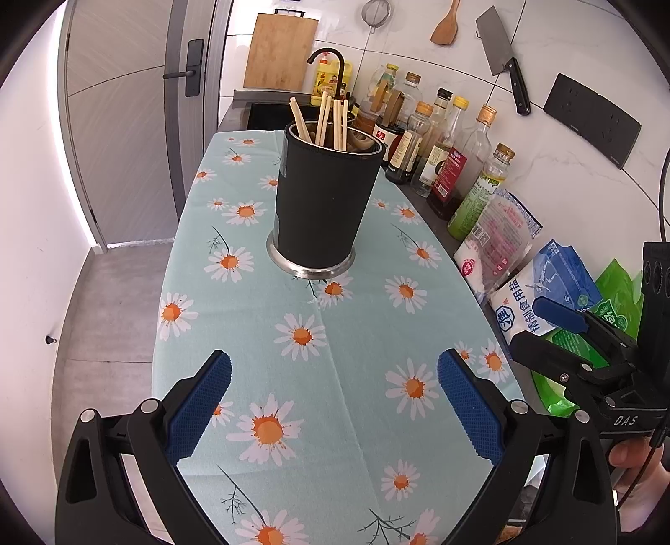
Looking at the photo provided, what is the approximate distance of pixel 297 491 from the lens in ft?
0.541

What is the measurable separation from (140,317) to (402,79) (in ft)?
5.099

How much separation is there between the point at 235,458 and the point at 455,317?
31.4cm

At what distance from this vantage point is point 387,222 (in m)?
0.440

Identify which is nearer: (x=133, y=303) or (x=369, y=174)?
(x=369, y=174)

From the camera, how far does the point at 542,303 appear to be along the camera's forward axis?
6.99 inches

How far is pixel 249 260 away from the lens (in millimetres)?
316

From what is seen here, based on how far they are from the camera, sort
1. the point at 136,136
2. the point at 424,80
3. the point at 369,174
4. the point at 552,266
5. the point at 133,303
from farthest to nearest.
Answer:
1. the point at 133,303
2. the point at 136,136
3. the point at 424,80
4. the point at 552,266
5. the point at 369,174

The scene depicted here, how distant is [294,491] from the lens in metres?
0.164

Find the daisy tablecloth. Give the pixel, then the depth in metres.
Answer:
(356, 344), 0.275 metres

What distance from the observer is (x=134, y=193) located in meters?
1.051

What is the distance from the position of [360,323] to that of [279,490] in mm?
199

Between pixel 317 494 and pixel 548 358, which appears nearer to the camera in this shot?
pixel 548 358

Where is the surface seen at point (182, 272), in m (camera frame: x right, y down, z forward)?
(-0.191, -0.010, 0.280)

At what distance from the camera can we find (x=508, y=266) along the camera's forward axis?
311mm

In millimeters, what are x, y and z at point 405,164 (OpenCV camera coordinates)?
(151, -254, 517)

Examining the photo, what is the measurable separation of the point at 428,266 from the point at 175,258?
369mm

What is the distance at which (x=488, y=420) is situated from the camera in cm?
6.6
